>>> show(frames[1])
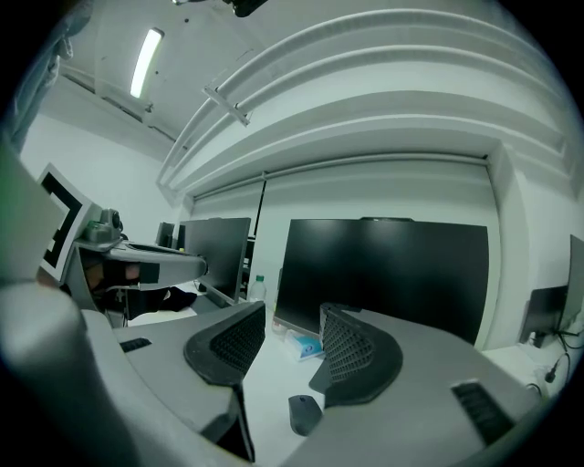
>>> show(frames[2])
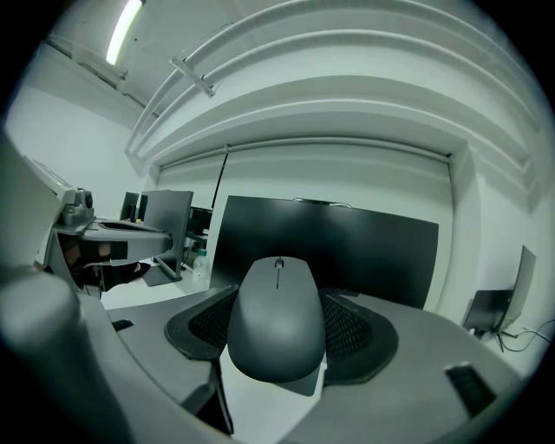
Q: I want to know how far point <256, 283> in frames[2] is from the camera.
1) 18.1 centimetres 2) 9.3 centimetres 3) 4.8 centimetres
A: 2
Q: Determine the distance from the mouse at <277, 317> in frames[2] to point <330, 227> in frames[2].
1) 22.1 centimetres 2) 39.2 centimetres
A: 1
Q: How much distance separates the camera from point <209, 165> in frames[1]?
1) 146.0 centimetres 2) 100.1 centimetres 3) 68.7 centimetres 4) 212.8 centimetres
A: 1
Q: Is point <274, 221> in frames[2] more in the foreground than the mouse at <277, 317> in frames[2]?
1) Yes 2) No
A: 2
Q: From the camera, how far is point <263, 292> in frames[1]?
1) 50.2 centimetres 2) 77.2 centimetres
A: 1
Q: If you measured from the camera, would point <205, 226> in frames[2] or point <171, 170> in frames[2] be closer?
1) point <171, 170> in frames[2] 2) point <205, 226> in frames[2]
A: 2
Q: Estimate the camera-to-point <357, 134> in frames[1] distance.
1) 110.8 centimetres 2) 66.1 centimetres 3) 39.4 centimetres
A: 2
